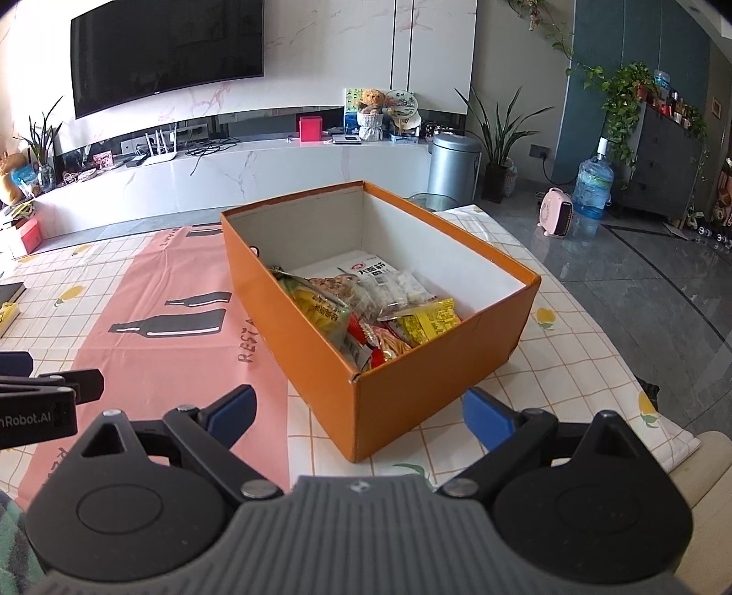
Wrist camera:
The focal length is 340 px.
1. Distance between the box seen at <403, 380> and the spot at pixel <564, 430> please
151 mm
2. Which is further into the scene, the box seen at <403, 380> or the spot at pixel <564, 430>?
The box seen at <403, 380>
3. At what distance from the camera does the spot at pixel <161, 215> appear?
1632 mm
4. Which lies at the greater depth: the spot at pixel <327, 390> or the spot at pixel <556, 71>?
The spot at pixel <556, 71>
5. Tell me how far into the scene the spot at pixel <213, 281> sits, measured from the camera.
466 mm
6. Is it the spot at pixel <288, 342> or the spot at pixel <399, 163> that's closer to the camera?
The spot at pixel <288, 342>
